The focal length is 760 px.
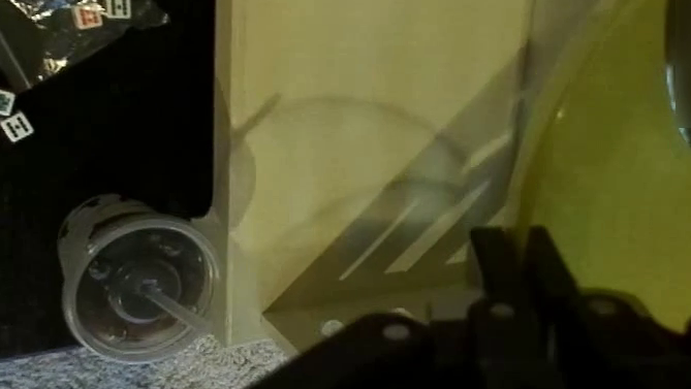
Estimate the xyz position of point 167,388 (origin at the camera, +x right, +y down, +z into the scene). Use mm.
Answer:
(-259, 284, 1123)

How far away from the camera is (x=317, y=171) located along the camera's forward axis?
560 millimetres

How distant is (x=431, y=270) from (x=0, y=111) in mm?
350

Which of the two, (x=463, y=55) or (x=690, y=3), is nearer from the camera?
(x=690, y=3)

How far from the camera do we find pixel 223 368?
1.163 meters

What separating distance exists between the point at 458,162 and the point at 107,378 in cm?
67.6

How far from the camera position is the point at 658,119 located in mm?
185

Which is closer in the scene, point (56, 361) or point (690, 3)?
point (690, 3)

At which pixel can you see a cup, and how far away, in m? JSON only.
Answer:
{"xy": [139, 286], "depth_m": 0.446}

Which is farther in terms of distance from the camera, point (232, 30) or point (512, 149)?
point (512, 149)

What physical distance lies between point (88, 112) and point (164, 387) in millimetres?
663

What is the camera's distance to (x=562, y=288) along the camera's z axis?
5.33 inches

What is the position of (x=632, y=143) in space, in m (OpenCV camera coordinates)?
(0.071, -0.012, 0.183)

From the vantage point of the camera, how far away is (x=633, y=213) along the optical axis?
189 millimetres

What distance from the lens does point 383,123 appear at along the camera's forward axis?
577 millimetres

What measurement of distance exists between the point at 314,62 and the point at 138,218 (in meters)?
0.173

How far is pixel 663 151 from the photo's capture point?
0.188 m

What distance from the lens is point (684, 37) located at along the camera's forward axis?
18.0cm
